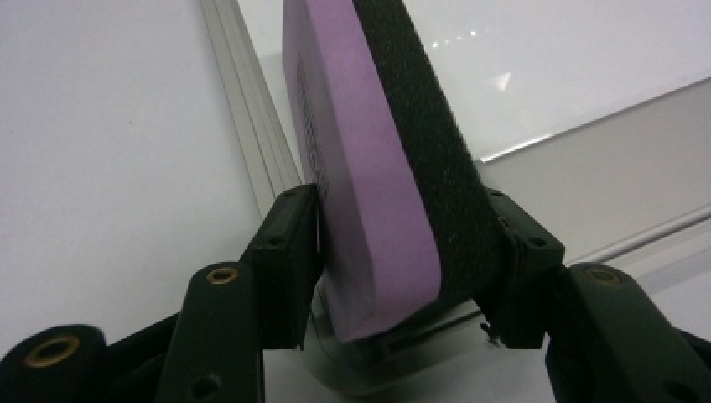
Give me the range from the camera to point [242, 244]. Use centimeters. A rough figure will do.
roughly 14 centimeters

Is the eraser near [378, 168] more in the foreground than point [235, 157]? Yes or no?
yes

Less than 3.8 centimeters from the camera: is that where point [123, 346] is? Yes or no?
no

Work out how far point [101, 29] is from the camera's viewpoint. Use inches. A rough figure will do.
roughly 8 inches

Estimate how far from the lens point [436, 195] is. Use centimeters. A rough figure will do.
roughly 7 centimeters

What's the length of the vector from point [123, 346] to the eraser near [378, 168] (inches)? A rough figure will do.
roughly 2 inches

